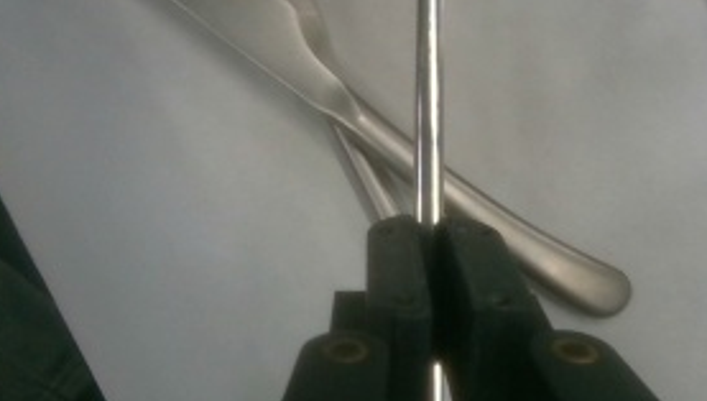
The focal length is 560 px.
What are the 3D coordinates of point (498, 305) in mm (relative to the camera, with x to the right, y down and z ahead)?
(19, 14, 71)

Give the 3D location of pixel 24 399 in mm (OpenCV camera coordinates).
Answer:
(-119, 72, 202)

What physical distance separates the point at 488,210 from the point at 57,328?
16.3 centimetres

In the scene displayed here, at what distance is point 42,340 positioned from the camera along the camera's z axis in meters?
0.21

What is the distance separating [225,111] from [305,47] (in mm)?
32

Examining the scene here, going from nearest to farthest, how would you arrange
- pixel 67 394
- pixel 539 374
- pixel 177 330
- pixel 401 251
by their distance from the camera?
pixel 539 374 → pixel 401 251 → pixel 177 330 → pixel 67 394

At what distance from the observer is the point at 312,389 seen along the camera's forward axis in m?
0.06

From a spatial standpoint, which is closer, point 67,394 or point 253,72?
point 253,72

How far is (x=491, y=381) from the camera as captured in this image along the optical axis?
7.1 centimetres

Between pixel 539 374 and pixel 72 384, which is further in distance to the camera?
pixel 72 384

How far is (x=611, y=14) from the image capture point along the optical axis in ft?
0.61

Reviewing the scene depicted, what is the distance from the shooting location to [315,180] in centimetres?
17.6

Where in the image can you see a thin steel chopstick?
[427,70]

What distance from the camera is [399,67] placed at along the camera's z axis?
181 mm

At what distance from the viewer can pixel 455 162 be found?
18.0 centimetres

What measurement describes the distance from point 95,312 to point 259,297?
0.05m

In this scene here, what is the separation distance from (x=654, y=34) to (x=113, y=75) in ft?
0.58

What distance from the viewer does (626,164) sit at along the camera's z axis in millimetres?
183
